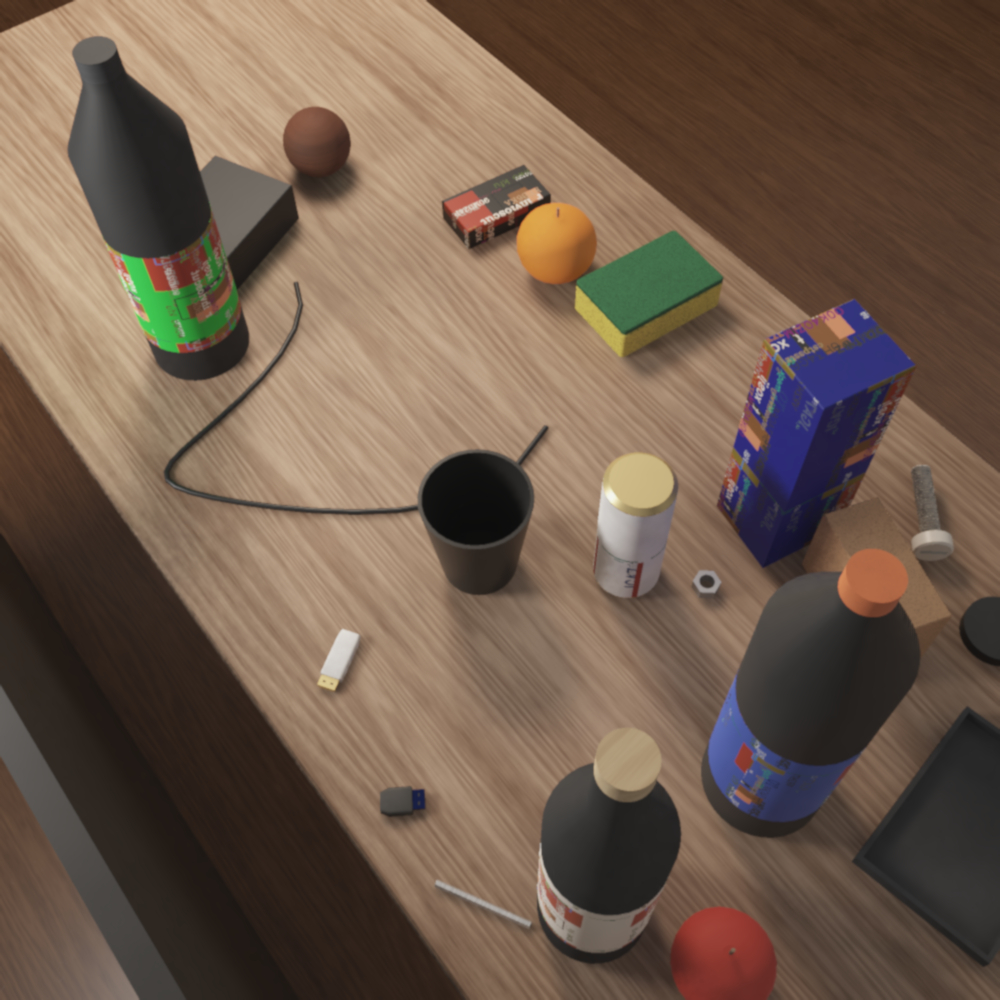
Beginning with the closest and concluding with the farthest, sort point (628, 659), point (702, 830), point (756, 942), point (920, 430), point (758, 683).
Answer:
1. point (758, 683)
2. point (756, 942)
3. point (702, 830)
4. point (628, 659)
5. point (920, 430)

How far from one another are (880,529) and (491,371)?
36.6 cm

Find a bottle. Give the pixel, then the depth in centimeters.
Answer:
(606,850), 58.3 centimeters

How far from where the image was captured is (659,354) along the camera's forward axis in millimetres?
1033

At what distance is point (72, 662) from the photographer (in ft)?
4.93

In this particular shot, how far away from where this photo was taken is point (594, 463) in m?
0.97

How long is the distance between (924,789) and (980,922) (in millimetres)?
93

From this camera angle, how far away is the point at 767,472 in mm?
840

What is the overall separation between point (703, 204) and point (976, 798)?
1643mm

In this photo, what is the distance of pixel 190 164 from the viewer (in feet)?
2.82

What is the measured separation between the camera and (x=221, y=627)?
0.90 m

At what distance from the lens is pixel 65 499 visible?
1916 mm

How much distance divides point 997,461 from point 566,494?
1.25 metres

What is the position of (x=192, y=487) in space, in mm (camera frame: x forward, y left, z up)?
(965, 258, 10)

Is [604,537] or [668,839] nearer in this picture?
[668,839]

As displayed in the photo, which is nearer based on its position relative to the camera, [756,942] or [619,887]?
[619,887]

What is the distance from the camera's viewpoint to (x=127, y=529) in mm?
1884

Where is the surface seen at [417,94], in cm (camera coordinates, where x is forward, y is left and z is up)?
(122.1, 8.8, 43.1)

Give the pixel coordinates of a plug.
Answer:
(339,660)
